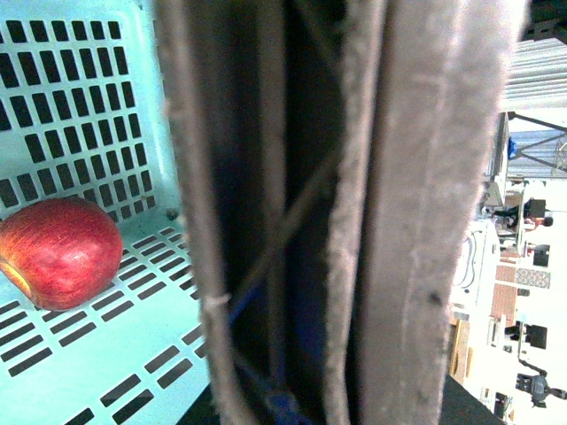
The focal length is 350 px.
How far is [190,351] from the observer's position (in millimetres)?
239

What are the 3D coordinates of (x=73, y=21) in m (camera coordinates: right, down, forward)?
(-0.146, -0.135, 0.243)

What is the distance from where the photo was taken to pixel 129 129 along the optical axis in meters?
0.298

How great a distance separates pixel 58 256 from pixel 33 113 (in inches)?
4.02

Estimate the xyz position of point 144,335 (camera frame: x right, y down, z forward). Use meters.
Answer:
(-0.096, 0.082, 0.245)

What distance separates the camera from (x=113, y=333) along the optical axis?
244mm

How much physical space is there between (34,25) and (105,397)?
0.239 meters

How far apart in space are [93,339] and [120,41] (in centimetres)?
22.0

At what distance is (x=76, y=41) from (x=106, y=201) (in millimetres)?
122

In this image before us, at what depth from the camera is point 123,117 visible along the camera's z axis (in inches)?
11.41

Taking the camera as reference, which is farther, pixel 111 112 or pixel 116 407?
pixel 111 112

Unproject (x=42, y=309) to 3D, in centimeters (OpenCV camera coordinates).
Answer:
(-17.1, 6.6, 25.0)

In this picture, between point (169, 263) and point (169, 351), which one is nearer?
point (169, 351)

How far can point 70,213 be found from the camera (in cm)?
23.4

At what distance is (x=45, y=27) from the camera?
0.232 m

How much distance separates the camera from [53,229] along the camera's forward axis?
22.5cm

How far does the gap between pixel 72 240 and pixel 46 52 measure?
12.8 cm

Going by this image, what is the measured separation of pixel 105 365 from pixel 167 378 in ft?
0.136

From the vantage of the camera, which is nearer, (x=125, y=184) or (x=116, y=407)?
(x=116, y=407)

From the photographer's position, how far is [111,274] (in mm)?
252

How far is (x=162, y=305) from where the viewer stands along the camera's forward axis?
0.873ft
